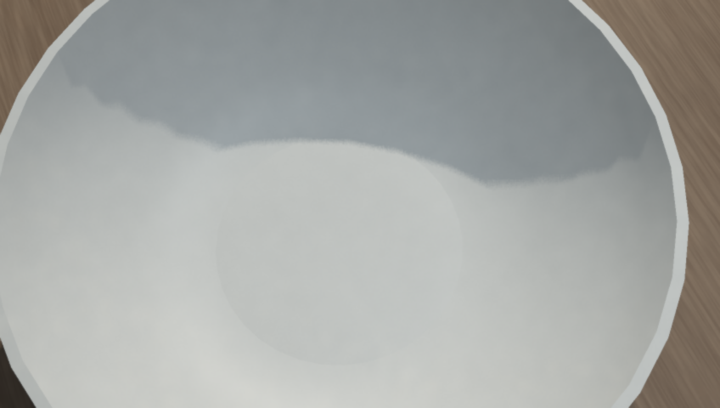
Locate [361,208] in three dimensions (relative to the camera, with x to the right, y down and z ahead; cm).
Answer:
(0.0, 0.1, 28.5)

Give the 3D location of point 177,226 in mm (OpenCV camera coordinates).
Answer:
(-56, 7, 282)

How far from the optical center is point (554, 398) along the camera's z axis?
238 millimetres

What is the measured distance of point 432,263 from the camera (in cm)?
27.8

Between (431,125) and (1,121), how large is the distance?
14.1cm

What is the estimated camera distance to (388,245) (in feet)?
0.919

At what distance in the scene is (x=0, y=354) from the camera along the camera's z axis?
271mm

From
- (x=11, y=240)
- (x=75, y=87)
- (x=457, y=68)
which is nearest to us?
(x=11, y=240)

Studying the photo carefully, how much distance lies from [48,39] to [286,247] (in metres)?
0.116

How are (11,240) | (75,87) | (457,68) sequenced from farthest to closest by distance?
(457,68), (75,87), (11,240)

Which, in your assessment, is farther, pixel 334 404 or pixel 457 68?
pixel 457 68

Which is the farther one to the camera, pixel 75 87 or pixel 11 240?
pixel 75 87

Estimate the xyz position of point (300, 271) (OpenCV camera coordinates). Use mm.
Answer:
(-18, 20, 277)

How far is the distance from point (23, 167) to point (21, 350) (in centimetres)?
5.4

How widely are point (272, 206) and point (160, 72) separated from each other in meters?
0.054

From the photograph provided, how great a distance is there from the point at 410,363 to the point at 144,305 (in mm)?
78

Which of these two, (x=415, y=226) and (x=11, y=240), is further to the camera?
(x=415, y=226)

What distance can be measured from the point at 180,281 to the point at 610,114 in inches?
5.29

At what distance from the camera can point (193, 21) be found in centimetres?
28.6

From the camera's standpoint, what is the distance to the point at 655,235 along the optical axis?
243mm

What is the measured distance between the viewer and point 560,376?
9.57 inches

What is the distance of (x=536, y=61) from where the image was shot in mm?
280

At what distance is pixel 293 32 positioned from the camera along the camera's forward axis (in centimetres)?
29.6
